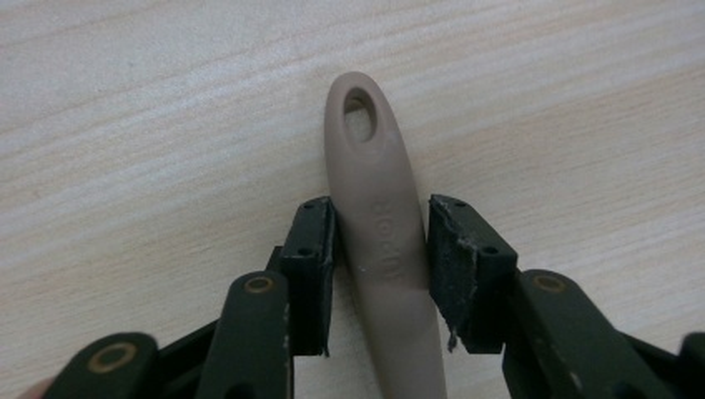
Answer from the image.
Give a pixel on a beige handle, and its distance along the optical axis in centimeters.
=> 384,241, 9 centimeters
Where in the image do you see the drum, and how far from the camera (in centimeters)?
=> I can't tell, because I don't see any drum.
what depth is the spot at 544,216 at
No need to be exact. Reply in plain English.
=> About 12 centimeters from the camera.
